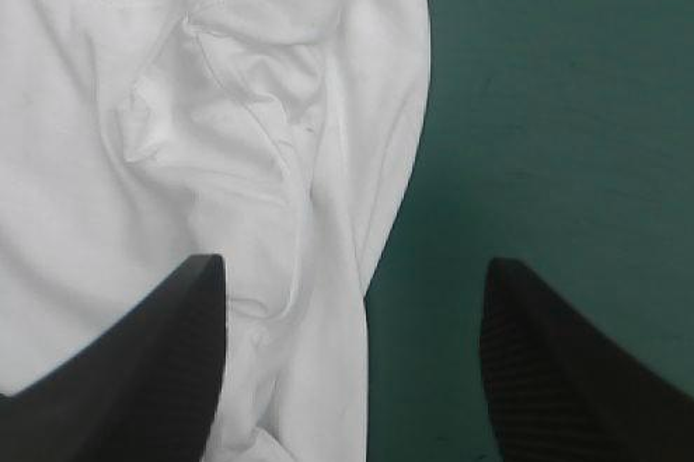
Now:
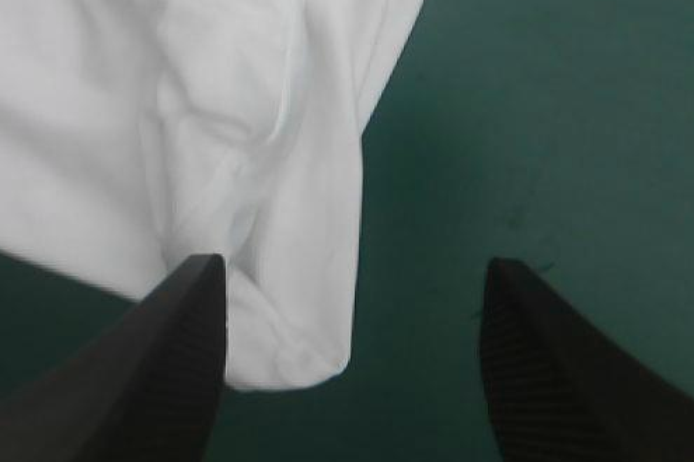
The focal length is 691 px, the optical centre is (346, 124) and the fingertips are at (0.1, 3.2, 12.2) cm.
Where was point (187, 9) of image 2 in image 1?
[213, 200]
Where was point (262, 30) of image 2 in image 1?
[275, 215]
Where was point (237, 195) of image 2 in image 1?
[259, 364]
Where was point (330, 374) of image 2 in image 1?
out of view
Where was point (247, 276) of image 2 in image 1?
[271, 435]
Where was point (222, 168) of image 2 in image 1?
[245, 341]
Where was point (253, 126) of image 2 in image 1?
[269, 304]
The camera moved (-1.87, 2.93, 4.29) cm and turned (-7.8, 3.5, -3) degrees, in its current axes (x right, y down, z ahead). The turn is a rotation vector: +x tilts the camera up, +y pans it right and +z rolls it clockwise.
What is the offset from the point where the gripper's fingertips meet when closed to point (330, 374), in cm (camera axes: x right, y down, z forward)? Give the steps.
Match in image 1: out of view, so can't triangulate
Depth ≈ 27.7 cm
Right of the camera = (x − centre x) × depth / focal length = (330 − 346) × 27.7 / 691 = -0.6 cm
Down from the camera = (y − centre y) × depth / focal length = (374 − 124) × 27.7 / 691 = 10.0 cm
From the fingertips = (right, down, depth) − fingertips = (-0.6, 10.0, 27.7) − (0.1, 3.2, 12.2) = (-0.7, 6.8, 15.5) cm
Between the fingers? no
